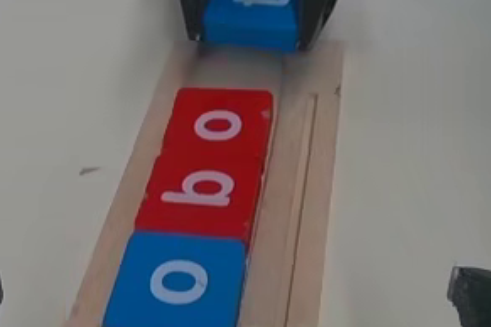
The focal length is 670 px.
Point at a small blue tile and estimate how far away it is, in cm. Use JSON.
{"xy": [179, 280], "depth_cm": 15.9}
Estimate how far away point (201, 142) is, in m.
0.19
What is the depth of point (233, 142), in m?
0.19
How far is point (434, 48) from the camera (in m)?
0.23
